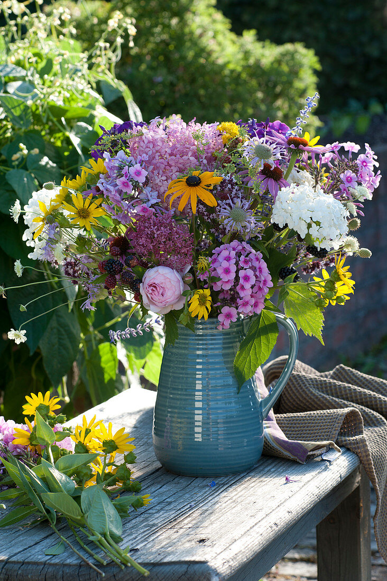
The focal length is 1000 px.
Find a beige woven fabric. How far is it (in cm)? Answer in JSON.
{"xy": [338, 419], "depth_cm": 138.0}
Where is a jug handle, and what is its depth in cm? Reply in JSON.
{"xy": [287, 366], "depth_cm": 130.4}
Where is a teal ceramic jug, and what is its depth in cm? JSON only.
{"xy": [211, 402], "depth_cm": 124.3}
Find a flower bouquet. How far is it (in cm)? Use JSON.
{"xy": [210, 230], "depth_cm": 121.0}
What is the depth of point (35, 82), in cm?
167.4
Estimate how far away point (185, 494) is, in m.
1.226
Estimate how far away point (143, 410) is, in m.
1.563
